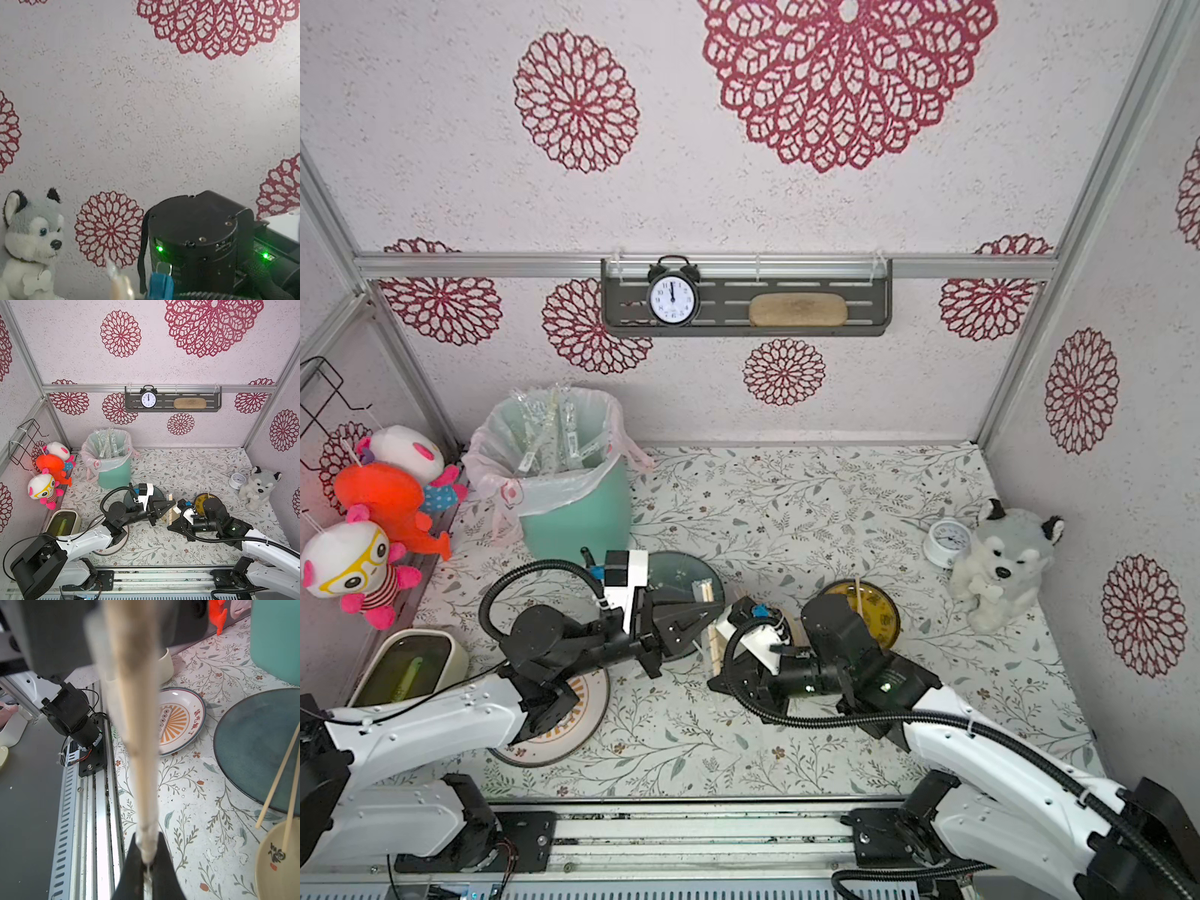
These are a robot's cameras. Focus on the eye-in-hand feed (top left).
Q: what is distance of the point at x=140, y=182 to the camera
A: Approx. 68.0 cm
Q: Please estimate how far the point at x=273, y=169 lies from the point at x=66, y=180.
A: Approx. 44.7 cm
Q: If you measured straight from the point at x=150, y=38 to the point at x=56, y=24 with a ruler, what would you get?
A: Approx. 20.3 cm
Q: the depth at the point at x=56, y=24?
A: Approx. 68.1 cm
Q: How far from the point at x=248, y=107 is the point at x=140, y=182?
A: Approx. 26.7 cm
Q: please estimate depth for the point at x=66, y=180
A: Approx. 69.0 cm
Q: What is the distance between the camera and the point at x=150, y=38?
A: Approx. 67.1 cm
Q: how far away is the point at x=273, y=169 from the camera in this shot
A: Approx. 66.4 cm
